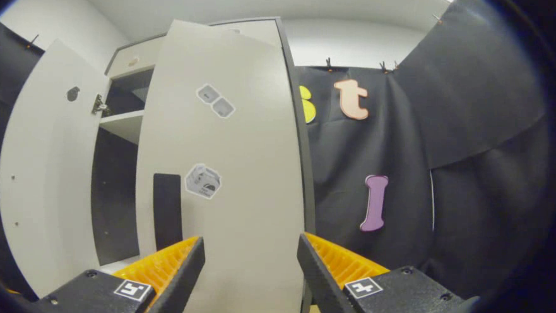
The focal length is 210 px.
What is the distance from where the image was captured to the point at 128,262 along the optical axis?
382mm

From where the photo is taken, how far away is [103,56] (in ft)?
3.384

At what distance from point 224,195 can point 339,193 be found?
0.669 meters

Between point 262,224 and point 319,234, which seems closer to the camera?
point 262,224

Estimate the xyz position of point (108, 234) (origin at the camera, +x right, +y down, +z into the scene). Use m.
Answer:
(-0.439, 0.241, 0.352)

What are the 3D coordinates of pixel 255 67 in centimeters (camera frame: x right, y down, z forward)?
(-3.8, -20.0, 36.6)

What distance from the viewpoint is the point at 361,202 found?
83.1cm

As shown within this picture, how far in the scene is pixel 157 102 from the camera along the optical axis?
265 millimetres

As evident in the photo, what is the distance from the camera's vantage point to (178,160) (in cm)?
26.7

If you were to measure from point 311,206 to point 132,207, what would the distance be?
0.546 meters

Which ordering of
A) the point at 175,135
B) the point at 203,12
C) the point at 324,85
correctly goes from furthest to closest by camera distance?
the point at 203,12, the point at 324,85, the point at 175,135

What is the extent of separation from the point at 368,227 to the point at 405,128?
0.588 meters

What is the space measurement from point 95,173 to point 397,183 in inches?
45.36

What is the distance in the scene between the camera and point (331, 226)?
0.811 metres

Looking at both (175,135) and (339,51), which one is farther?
(339,51)

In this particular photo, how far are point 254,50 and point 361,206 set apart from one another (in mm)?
801

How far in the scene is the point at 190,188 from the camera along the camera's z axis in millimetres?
269

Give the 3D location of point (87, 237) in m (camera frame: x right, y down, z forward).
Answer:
(-0.431, 0.220, 0.267)

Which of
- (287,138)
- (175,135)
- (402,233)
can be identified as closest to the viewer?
(175,135)

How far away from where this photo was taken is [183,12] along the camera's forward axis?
3.857 feet

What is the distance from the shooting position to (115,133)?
43.4 centimetres

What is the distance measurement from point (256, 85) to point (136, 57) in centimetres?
41.1

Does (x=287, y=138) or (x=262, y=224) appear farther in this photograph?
(x=287, y=138)
